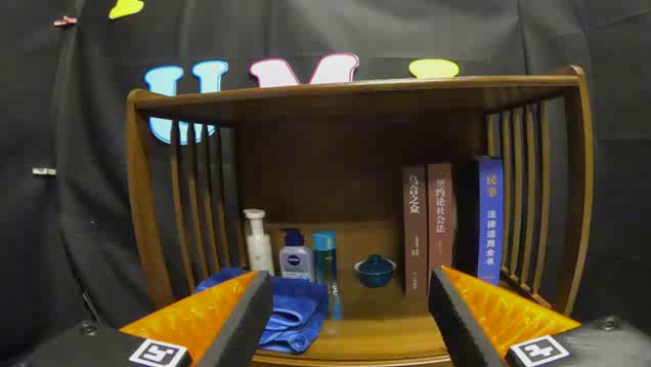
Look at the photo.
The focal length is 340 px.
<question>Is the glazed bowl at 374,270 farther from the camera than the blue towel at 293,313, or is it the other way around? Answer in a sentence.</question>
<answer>Of the glazed bowl at 374,270 and the blue towel at 293,313, the camera is farther from the glazed bowl.</answer>
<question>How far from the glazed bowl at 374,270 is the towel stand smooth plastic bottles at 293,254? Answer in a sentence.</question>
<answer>The actual distance between the towel stand smooth plastic bottles at 293,254 and the glazed bowl at 374,270 is close to 151 mm.</answer>
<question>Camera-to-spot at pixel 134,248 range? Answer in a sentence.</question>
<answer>The distance from the camera to the spot at pixel 134,248 comes out to 1125 mm.</answer>
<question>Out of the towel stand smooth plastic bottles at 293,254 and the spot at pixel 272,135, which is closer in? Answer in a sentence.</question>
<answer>Between the towel stand smooth plastic bottles at 293,254 and the spot at pixel 272,135, the one more in the foreground is the towel stand smooth plastic bottles at 293,254.</answer>
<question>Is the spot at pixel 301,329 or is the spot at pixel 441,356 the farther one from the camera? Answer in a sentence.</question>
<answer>Of the spot at pixel 301,329 and the spot at pixel 441,356, the more distant from the viewpoint is the spot at pixel 301,329.</answer>
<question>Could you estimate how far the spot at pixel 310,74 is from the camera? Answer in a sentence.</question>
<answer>The spot at pixel 310,74 is at a depth of 1065 mm.</answer>
